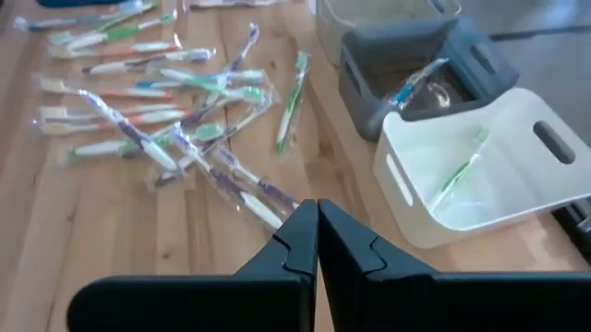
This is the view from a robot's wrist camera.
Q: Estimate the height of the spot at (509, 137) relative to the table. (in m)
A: approximately 0.026 metres
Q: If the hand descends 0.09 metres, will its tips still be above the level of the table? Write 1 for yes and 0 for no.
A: 1
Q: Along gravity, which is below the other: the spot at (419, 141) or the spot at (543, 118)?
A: the spot at (419, 141)
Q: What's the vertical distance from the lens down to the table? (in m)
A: approximately 0.316 metres
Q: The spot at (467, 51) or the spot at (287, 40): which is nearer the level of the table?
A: the spot at (287, 40)
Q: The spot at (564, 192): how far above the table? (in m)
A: approximately 0.038 metres
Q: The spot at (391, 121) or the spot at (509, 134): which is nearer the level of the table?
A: the spot at (509, 134)
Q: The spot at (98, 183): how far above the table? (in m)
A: approximately 0.000 metres
